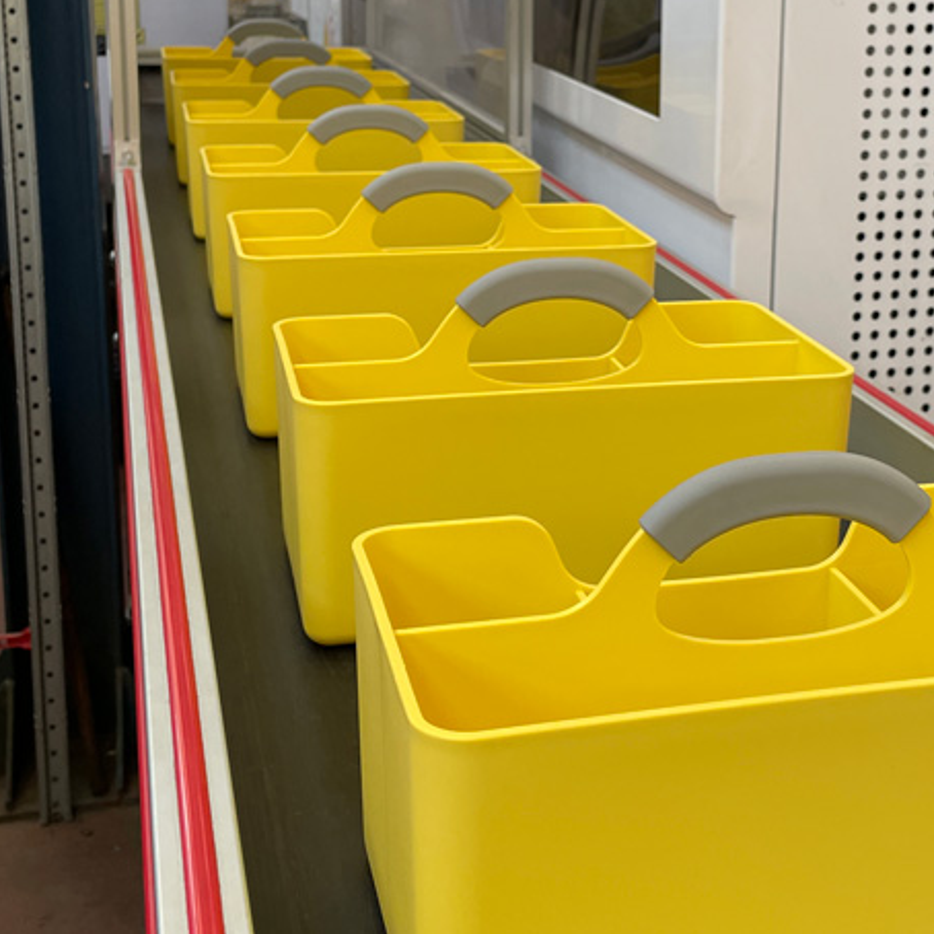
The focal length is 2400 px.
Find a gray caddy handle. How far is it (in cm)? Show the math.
Pixel: (784, 498)
Opposite edges: (644, 513), (918, 486)
Size in pixels = sqrt((918 - 644)^2 + (513 - 486)^2) = 275 px
True size: about 11.5 cm
Depth = focal length * true size / size in pixels = 2400 * 11.5 / 275 = 100.4 cm
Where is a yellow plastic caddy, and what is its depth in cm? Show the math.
Pixel: (537, 416)
Opposite edges: (278, 453), (850, 379)
Size in pixels = sqrt((850 - 278)^2 + (453 - 379)^2) = 577 px
True size: about 27.5 cm
Depth = focal length * true size / size in pixels = 2400 * 27.5 / 577 = 114.4 cm
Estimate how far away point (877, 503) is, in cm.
100.8
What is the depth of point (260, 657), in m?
1.12
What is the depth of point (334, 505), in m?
1.11
